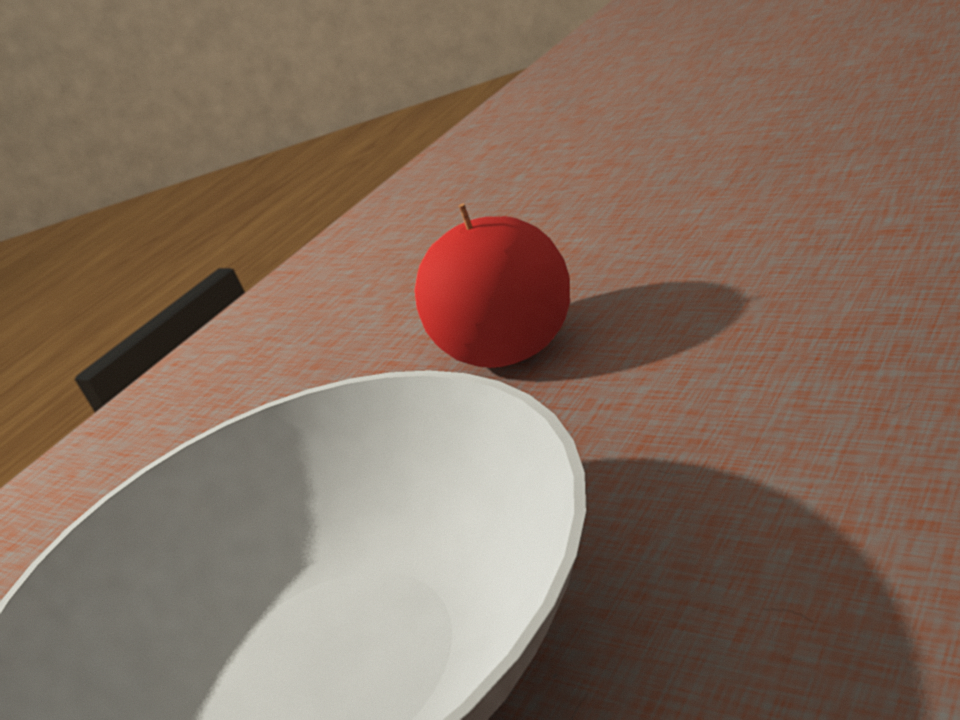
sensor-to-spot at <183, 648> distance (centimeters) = 31.9
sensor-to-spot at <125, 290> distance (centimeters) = 263.9
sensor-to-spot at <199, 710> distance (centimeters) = 29.8
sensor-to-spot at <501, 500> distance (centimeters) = 30.9
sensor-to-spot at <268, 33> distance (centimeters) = 317.7
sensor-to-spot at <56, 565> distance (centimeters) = 31.7
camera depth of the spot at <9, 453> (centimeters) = 201.3
